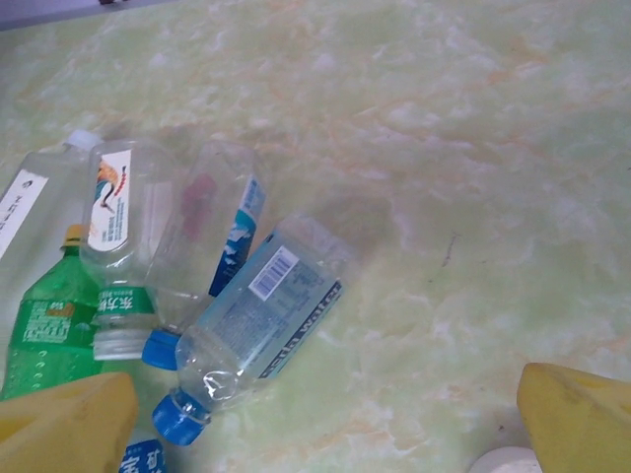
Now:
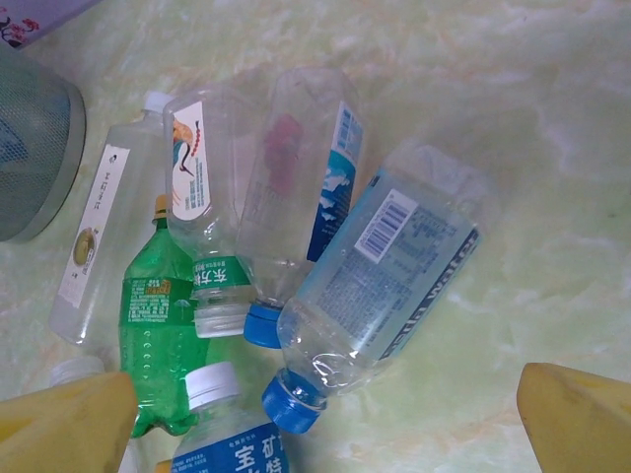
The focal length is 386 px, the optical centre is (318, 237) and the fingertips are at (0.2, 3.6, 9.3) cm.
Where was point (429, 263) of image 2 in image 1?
[302, 304]
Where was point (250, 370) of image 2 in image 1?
[140, 393]
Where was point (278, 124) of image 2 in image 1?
[197, 181]
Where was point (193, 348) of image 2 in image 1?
[87, 369]
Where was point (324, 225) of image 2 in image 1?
[226, 268]
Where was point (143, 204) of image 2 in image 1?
[52, 230]
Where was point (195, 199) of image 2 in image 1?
[113, 233]
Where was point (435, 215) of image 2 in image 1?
[310, 268]
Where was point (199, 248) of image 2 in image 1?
[108, 277]
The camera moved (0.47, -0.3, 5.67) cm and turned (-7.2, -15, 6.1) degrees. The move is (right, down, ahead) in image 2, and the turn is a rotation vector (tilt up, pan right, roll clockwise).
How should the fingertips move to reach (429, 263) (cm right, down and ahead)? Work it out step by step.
Match in image 1: (302, 304)
Lens distortion: small
With the camera's turn undone = (302, 304) rotated by (7.2, 15, -6.1) degrees = (409, 252)
Parallax in x = 409 − 429 = -20 px
Pixels from centre = 409 − 318 = 91 px
Depth = (focal length × move right − pixels from centre × move ahead) / parallax = (386 × 0.47 − 91 × 5.67) / (-20) = (181.42 − 515.97) / (-20) = -334.55 / (-20) = 16.7 cm
Right of the camera = (x − centre x) × depth / focal length = (429 − 318) × 16.7 / 386 = 4.8 cm
Down from the camera = (y − centre y) × depth / focal length = (263 − 237) × 16.7 / 386 = 1.1 cm
Offset = (right, down, depth) − fingertips = (4.8, 1.1, 16.7) − (0.2, 3.6, 9.3) = (4.6, -2.5, 7.4) cm
Between the fingers? no
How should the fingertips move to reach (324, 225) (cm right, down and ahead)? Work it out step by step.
Match in image 1: (226, 268)
Lens distortion: small
With the camera's turn undone = (226, 268) rotated by (7.2, 15, -6.1) degrees = (330, 223)
Parallax in x = 330 − 324 = 6 px, too small to triangulate
Depth by eye ≈ 21.1 cm
Right of the camera = (x − centre x) × depth / focal length = (324 − 318) × 21.1 / 386 = 0.3 cm
Down from the camera = (y − centre y) × depth / focal length = (225 − 237) × 21.1 / 386 = -0.7 cm
Offset = (right, down, depth) − fingertips = (0.3, -0.7, 21.1) − (0.2, 3.6, 9.3) = (0.1, -4.3, 11.8) cm
Between the fingers? no
